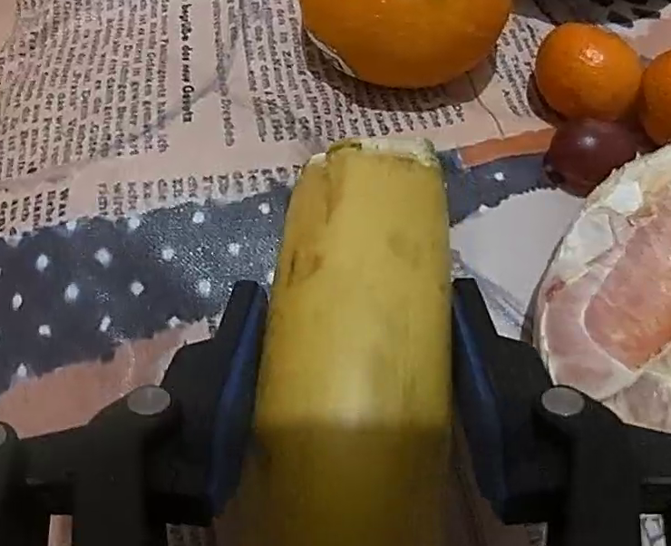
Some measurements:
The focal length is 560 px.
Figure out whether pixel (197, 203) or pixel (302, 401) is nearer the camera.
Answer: Pixel (302, 401).
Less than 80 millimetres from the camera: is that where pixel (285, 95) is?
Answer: Nope.
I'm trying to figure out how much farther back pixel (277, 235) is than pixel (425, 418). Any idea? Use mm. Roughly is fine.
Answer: 35 millimetres.
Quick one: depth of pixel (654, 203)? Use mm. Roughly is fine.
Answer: 118 millimetres.
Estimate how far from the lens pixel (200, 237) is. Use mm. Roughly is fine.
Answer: 132 millimetres.
